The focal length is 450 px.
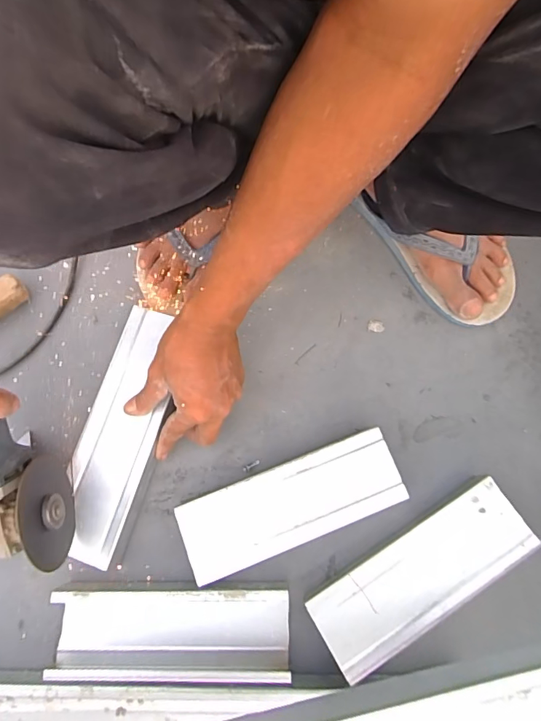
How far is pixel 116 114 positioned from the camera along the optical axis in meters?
0.164

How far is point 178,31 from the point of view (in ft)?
0.606

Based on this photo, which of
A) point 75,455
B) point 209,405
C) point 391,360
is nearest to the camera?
point 209,405

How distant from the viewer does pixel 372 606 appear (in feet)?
1.360

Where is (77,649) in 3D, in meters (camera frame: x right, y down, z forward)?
(-0.188, 0.282, 0.435)

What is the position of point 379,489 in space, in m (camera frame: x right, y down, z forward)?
(0.108, 0.129, 0.445)

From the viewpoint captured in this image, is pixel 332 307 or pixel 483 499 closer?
pixel 483 499

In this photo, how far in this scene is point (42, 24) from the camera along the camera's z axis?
0.421ft

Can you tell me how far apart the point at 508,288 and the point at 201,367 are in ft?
1.160

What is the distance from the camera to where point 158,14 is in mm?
174

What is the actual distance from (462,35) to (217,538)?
410 millimetres

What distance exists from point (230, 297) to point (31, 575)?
345mm

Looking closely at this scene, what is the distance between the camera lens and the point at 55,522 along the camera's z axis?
1.272ft

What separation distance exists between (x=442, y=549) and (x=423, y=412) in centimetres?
13.8

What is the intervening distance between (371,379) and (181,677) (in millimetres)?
341

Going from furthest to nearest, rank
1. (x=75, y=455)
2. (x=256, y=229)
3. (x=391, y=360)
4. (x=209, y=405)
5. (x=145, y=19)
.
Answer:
(x=391, y=360) → (x=75, y=455) → (x=209, y=405) → (x=256, y=229) → (x=145, y=19)

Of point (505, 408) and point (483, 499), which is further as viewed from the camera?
point (505, 408)

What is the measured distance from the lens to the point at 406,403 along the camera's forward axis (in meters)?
0.487

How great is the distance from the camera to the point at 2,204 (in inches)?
6.11

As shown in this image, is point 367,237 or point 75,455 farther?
point 367,237

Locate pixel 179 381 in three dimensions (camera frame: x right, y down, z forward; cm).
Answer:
(-8.1, 1.9, 39.6)

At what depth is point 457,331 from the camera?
1.672 feet

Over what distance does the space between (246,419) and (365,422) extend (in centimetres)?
12.8
